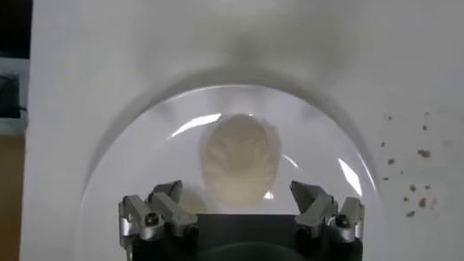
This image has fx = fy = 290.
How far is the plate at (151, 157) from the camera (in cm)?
30.2
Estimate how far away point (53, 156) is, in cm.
30.1
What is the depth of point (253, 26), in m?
0.316
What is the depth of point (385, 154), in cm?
32.1
